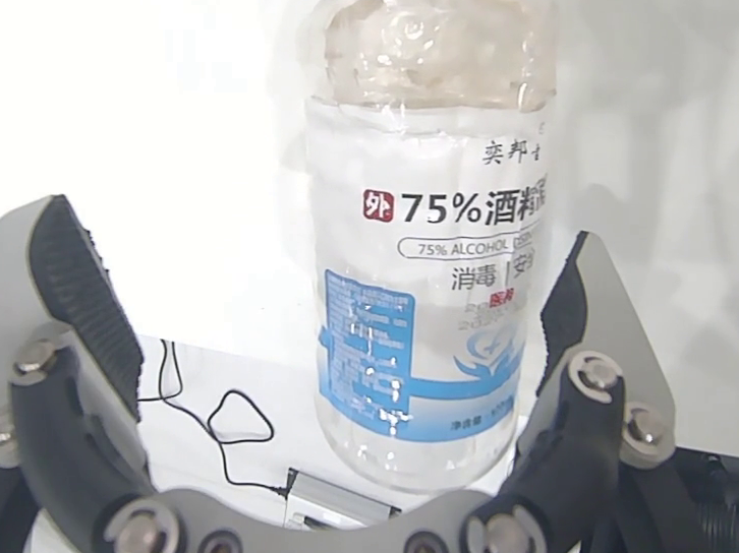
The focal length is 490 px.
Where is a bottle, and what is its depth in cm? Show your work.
Location: (434, 42)
Edge pixels: (307, 129), (545, 142)
Span in the image = √((545 − 307)² + (142 − 129)²) = 238 px
Actual span ≈ 5.1 cm
Distance = focal length × actual span / span in the image = 490 × 5.1 / 238 = 10.5 cm
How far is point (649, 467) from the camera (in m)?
0.076
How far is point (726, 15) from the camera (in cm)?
12.5
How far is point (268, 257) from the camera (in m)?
0.205
